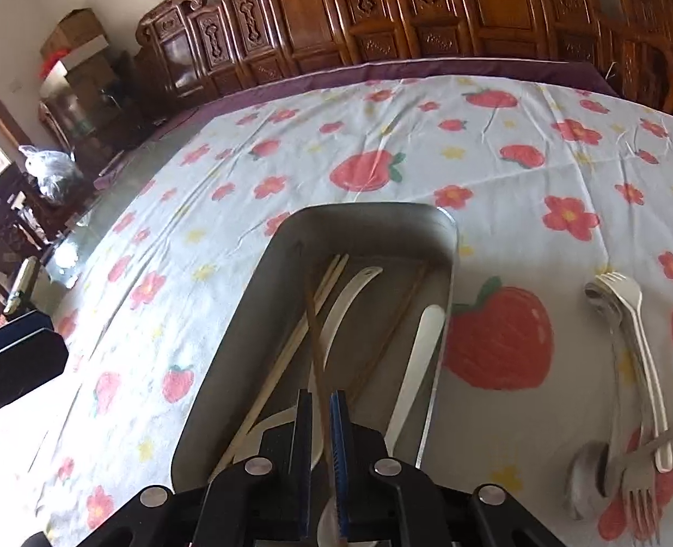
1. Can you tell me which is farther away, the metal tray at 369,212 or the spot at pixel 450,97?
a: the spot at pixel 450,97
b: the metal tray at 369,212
a
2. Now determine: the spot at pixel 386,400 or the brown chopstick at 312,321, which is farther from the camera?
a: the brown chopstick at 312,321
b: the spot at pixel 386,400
a
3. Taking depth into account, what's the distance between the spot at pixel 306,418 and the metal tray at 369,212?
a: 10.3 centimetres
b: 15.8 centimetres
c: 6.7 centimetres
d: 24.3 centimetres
b
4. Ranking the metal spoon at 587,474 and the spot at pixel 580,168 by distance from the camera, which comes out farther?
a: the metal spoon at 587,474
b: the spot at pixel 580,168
b
